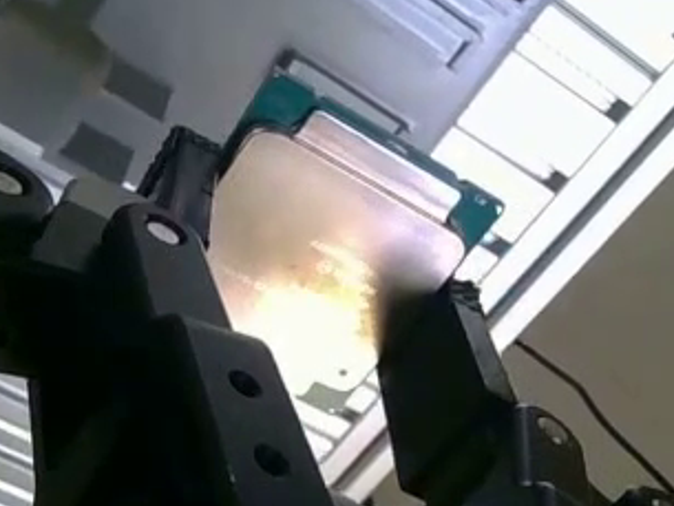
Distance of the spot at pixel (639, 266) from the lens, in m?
approx. 1.372 meters
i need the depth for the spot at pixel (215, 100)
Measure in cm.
approx. 36.0 centimeters
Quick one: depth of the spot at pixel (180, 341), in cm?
approx. 8.6 centimeters
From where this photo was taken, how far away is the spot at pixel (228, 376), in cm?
approx. 8.5 centimeters
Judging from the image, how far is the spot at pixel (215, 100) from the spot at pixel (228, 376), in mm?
approx. 287 millimeters
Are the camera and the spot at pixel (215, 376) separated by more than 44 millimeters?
yes
